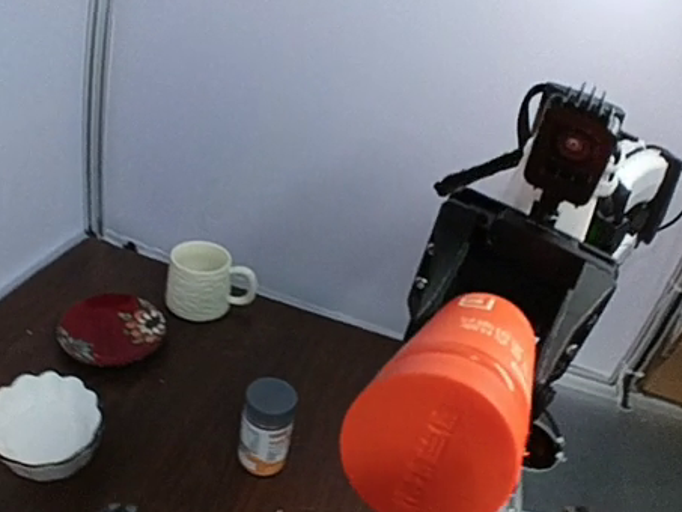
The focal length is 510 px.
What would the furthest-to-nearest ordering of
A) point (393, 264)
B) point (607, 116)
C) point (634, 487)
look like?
point (393, 264) → point (634, 487) → point (607, 116)

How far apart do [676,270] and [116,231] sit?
39.39 inches

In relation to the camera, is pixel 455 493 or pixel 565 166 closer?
pixel 455 493

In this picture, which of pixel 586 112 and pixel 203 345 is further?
pixel 203 345

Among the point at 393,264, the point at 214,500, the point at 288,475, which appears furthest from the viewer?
the point at 393,264

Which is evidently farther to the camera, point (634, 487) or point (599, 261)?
point (634, 487)

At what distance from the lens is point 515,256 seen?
24.7 cm

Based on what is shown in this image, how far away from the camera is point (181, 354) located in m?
0.66

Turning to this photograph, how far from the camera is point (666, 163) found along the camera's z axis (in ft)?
1.62

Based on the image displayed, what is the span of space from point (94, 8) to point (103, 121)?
0.21 metres

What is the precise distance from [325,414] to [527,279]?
42.6cm

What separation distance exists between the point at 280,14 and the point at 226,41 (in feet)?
0.32

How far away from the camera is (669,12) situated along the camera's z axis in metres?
0.54

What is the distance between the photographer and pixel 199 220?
86.7 cm

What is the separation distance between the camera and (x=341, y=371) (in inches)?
27.51

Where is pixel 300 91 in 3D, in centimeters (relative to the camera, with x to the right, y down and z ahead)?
(-6.0, -24.5, 72.6)

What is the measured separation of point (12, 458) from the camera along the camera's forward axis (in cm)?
42.9

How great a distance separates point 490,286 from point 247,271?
20.54 inches

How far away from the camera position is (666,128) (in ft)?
1.98

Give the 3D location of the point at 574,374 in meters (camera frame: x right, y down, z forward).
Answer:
(0.394, 0.196, 0.777)

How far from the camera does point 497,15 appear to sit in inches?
23.99

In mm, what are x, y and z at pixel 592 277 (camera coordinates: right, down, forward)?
(118, 9, 218)

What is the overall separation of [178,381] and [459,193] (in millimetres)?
482
